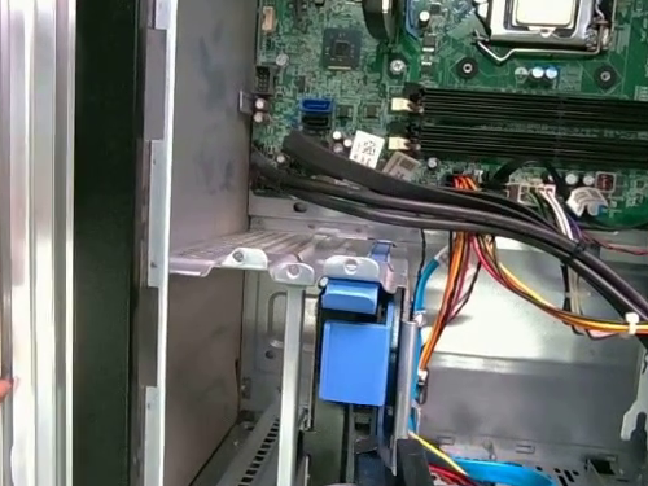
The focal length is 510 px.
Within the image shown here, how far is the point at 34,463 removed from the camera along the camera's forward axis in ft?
1.231

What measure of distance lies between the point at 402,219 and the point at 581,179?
11.9 centimetres

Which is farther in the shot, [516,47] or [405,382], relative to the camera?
[516,47]

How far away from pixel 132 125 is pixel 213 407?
0.574ft

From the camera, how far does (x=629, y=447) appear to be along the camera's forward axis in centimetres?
30.4

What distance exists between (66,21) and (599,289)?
0.352 m

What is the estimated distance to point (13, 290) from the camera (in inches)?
14.40

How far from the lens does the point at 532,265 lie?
30.6 cm

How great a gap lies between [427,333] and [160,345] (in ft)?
0.443

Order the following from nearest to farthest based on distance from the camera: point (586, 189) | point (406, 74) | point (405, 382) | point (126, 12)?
point (126, 12) → point (405, 382) → point (586, 189) → point (406, 74)

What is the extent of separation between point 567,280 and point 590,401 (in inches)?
4.60

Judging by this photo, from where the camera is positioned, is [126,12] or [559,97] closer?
[126,12]

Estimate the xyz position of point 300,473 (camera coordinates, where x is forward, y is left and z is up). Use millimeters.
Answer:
(177, 8, -80)

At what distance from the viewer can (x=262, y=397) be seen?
0.337 meters

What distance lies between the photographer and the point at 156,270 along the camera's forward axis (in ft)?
0.530

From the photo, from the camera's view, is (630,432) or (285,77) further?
(285,77)

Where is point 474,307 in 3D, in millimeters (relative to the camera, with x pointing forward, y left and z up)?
(314, -94, -40)

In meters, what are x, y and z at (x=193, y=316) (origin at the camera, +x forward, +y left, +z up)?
(0.248, 0.062, -0.035)

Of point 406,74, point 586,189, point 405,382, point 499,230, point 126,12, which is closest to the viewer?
point 126,12

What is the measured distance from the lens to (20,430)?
376 mm

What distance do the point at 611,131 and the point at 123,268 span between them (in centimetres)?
25.7

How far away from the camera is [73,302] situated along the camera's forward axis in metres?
0.159

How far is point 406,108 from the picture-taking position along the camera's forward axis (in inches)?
10.73
